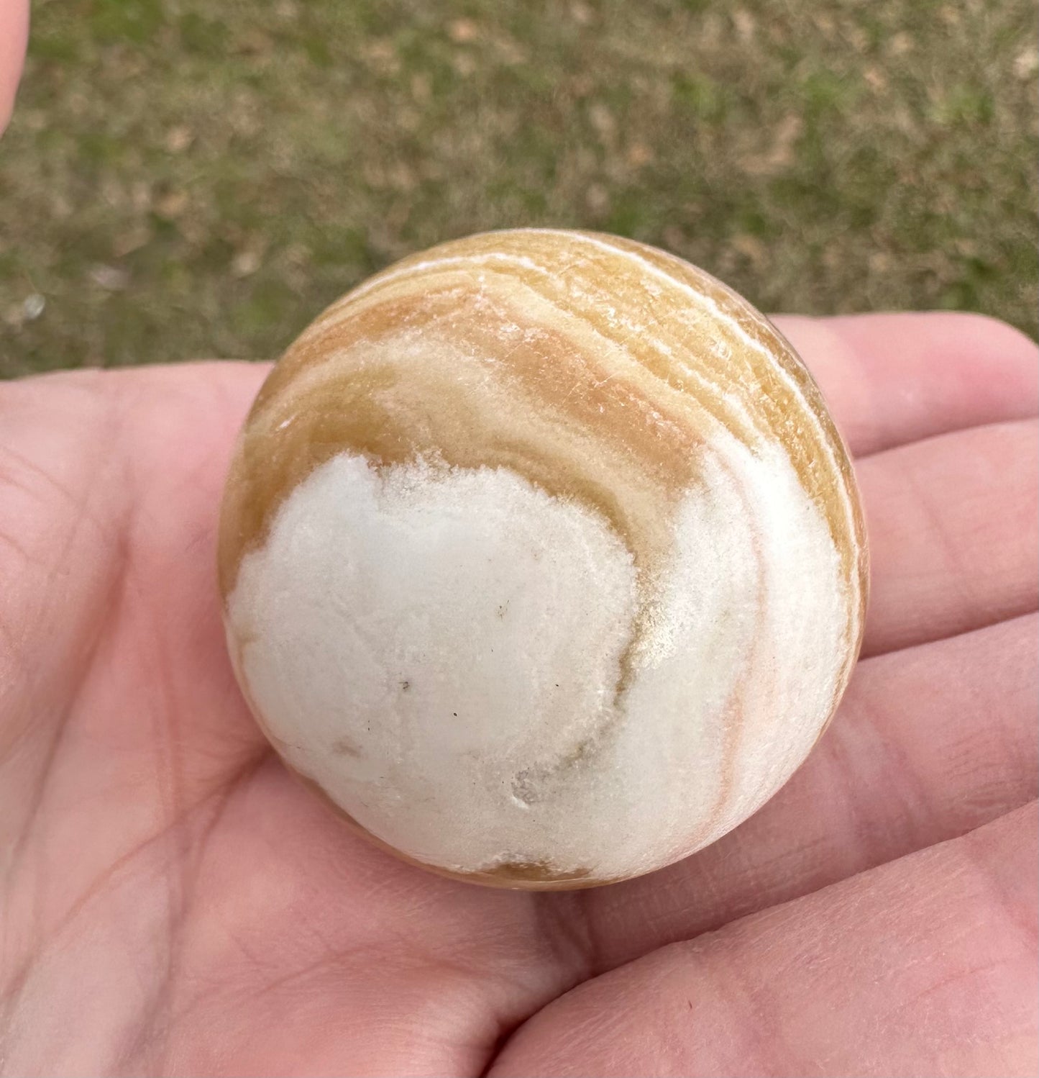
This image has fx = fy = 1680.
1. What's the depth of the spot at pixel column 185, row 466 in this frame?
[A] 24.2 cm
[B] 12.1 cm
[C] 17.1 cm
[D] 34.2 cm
[C]
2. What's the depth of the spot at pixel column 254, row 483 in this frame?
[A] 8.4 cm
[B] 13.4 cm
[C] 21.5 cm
[B]
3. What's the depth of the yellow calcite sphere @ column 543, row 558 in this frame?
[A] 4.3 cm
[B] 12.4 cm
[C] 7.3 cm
[B]
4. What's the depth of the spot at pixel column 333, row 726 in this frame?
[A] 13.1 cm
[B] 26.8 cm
[A]
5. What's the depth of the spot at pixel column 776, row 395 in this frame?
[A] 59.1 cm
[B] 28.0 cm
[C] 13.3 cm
[C]
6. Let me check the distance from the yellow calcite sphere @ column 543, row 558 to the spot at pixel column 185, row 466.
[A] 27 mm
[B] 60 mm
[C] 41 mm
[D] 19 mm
[B]
